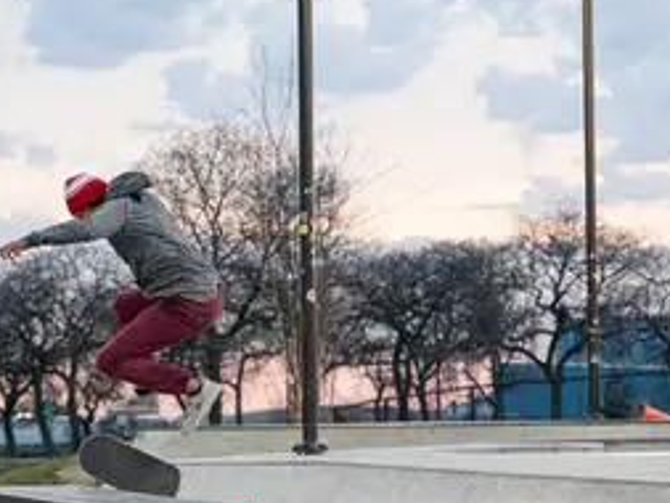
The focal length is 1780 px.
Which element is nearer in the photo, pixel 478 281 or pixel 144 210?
pixel 144 210

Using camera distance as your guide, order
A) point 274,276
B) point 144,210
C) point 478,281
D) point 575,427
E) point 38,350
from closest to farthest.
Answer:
point 144,210 → point 575,427 → point 274,276 → point 38,350 → point 478,281

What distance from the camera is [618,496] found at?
408 inches

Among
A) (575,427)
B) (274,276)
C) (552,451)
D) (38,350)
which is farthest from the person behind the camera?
(38,350)

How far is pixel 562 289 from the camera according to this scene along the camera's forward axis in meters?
77.3

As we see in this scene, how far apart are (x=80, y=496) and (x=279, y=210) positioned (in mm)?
37205

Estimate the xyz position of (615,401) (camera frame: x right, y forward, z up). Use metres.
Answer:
(8.60, 54.29, -4.58)

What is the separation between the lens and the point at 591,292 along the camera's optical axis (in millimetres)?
25557

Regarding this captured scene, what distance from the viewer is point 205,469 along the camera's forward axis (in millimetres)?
16406

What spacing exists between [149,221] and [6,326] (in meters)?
58.3

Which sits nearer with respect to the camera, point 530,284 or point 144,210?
point 144,210

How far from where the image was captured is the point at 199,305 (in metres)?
10.2

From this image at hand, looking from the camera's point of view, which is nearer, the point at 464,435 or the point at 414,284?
the point at 464,435

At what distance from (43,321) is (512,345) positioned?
2169 centimetres

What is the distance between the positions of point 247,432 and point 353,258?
45631 millimetres

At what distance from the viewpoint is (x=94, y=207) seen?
1006 centimetres

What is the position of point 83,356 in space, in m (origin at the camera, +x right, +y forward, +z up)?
(-9.09, 64.16, -3.78)

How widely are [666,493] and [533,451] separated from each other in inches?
311

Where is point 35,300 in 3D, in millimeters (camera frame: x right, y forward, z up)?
(-11151, 66268, -1826)

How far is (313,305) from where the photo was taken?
1817 cm

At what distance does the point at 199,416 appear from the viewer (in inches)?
421

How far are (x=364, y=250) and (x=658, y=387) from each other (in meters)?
13.9

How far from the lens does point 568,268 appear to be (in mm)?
77414
